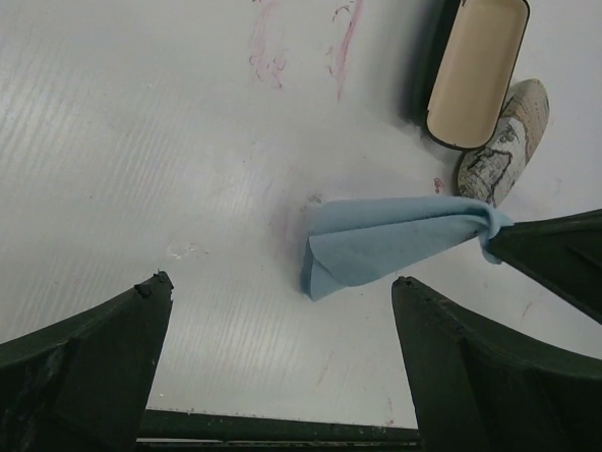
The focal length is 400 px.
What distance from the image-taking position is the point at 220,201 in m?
0.267

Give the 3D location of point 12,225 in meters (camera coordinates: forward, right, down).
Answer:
(0.206, -0.151, 0.000)

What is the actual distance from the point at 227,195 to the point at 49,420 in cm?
20.2

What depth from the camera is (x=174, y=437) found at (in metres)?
0.260

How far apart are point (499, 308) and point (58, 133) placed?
45.5cm

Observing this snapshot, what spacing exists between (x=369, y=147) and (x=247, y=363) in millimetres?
197

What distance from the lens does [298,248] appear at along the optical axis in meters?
0.302

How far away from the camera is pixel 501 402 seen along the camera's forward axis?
0.234 feet

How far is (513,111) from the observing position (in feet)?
1.264

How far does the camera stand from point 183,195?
0.253m

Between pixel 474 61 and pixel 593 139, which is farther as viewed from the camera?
pixel 593 139

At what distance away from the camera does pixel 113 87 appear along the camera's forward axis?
22.8 cm

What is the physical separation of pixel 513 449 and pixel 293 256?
0.235 meters

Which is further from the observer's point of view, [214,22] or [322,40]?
[322,40]

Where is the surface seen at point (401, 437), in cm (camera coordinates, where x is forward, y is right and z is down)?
(37.9, 9.7, 20.5)

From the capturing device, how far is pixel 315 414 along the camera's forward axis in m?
0.320

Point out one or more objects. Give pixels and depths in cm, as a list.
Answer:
- cloth [385, 242]: 23.7 cm
- beige patterned pouch [501, 140]: 37.3 cm

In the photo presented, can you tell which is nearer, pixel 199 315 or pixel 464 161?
pixel 199 315
